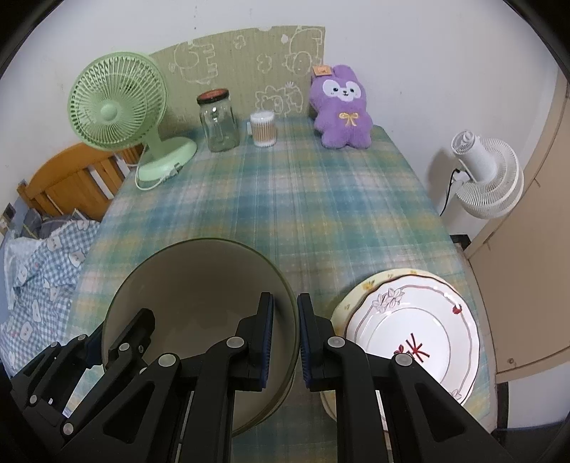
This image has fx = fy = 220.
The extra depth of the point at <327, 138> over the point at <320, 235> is 11.6 centimetres.
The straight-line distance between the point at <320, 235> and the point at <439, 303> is 19.2 centimetres.
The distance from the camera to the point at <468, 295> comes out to 24.3 centimetres.
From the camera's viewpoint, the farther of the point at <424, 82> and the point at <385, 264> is the point at <424, 82>.
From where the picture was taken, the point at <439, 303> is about 20.4 centimetres away.
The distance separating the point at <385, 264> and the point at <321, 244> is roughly 9.7 centimetres.
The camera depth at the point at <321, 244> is 31.1 centimetres.
